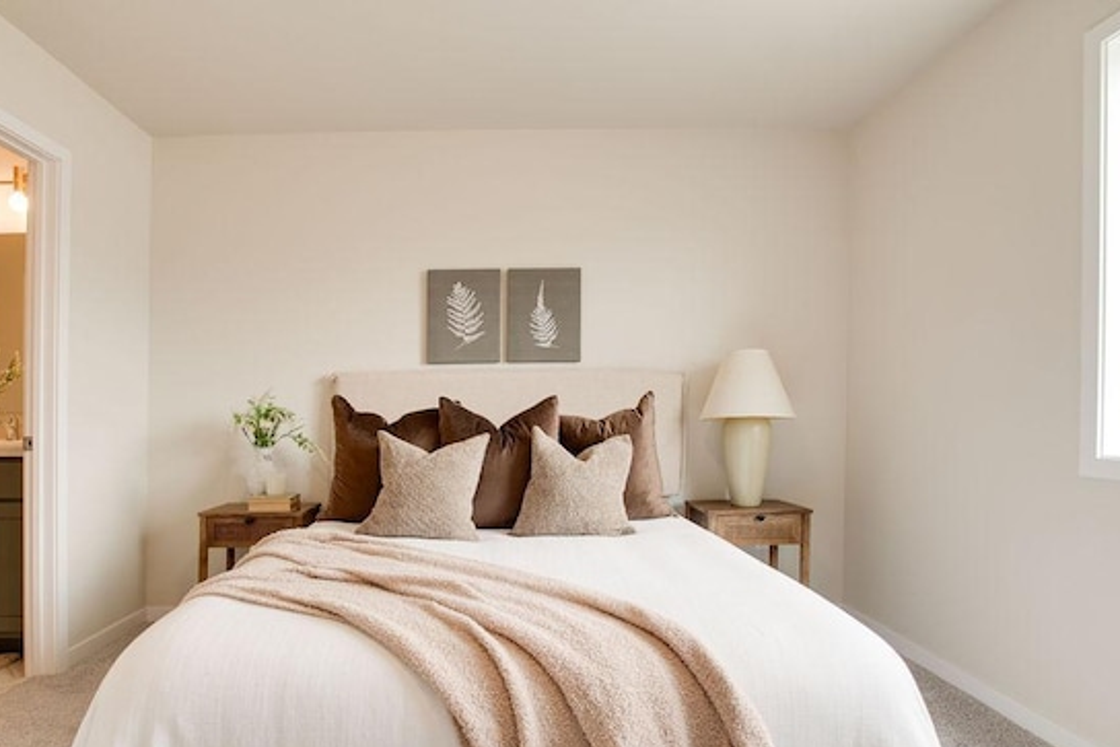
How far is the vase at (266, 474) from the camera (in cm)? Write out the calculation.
Edges: (270, 447), (270, 496)
Actual span ≈ 25.1 cm
Apparent span = 496 - 447 = 49 px
Focal length ≈ 670 px
Depth = focal length × actual span / apparent span = 670 × 25.1 / 49 = 343.2 cm
